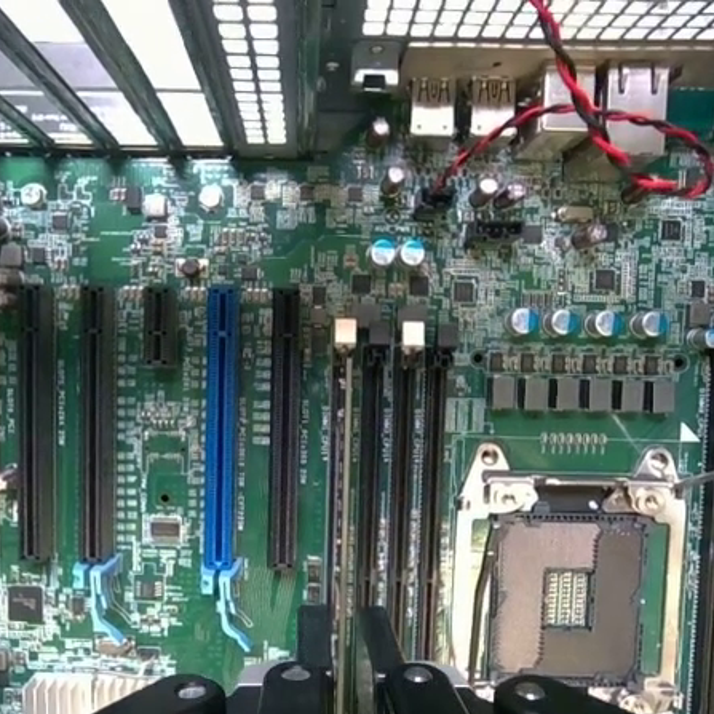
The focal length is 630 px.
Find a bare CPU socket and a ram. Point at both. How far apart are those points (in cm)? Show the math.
Bare CPU socket: pixel (567, 583), depth ≈ 20.9 cm
Ram: pixel (339, 479), depth ≈ 20.8 cm
Offset in the image plane ≈ 8.4 cm
Depth offset = 20.9 - 20.8 = 0.1 cm
Straight-line distance = √(offset in the image plane² + depth offset²) = √(8.4² + 0.1²) = 8.4 cm
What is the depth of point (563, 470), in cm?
20.8
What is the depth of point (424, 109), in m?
0.19
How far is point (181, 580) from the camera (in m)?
0.21
